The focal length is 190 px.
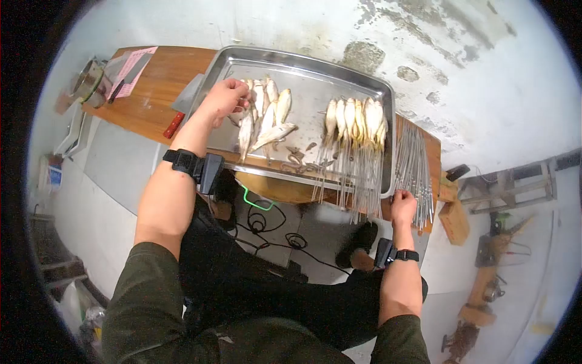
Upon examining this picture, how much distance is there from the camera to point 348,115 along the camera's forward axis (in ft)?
1.595

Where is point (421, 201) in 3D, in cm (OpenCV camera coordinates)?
(42.3, 7.2, 62.6)

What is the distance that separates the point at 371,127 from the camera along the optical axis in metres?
0.471

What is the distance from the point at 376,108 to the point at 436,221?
2.997 feet

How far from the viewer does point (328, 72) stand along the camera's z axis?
53.7 centimetres

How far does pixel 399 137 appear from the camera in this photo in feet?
2.137

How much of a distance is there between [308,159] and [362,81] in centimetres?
34.4

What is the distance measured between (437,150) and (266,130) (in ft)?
2.392

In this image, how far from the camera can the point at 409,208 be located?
0.442m

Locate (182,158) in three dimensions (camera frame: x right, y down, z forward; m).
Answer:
(-0.209, -0.040, 0.248)

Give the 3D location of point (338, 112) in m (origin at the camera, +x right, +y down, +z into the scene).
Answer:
(0.075, -0.198, 0.493)

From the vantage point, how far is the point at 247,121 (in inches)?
17.96

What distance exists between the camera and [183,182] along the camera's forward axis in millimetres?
237

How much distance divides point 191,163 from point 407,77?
639 mm

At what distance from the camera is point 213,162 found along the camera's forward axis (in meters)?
0.280

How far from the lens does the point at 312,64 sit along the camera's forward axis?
1.787 ft
